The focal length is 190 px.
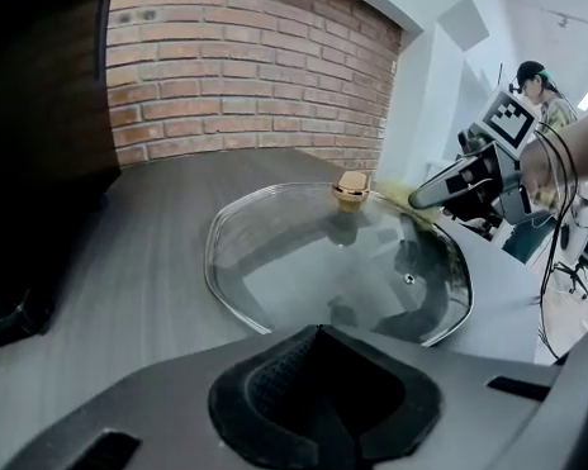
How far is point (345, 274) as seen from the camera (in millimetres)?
171

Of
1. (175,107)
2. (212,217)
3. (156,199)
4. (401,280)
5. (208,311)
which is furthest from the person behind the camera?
(175,107)

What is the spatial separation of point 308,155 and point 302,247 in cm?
49.3

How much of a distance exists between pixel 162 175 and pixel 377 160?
1.037m

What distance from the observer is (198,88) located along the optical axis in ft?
1.533

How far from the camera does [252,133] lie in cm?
62.7

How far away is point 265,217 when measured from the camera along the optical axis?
253 millimetres

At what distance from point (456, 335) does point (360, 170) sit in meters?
0.999

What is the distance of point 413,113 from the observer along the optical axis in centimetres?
73.8

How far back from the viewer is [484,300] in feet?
0.433

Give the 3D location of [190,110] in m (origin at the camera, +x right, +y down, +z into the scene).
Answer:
(-0.326, -0.376, 0.495)

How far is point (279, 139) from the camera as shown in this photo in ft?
2.247

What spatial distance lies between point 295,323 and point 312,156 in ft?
1.841

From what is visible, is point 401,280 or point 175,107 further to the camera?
point 175,107

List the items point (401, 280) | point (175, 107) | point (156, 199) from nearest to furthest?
point (401, 280), point (156, 199), point (175, 107)

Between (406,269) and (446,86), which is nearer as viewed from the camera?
(406,269)

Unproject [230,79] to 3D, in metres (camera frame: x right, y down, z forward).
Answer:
(-0.214, -0.488, 0.493)

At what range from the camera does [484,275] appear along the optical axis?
159 mm

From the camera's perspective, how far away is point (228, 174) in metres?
0.402

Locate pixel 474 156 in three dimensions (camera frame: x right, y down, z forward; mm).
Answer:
(210, -93, 157)

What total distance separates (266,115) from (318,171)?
0.352 m

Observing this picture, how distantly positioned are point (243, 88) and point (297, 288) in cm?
66.3
